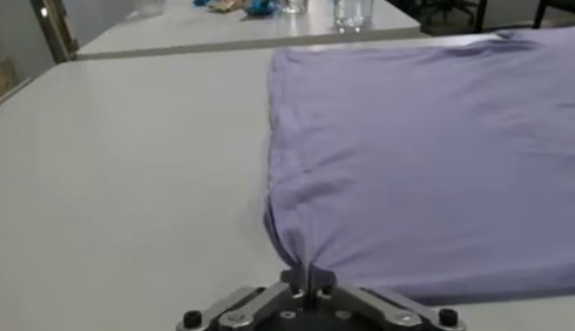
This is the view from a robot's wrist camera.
Out of the point at (540,113) and the pinched fabric near (309,251), closest to the camera is the pinched fabric near (309,251).
The point at (369,142) lies at roughly 0.348m from the camera.
The point at (153,197) appears at a camera distance of 0.305m.
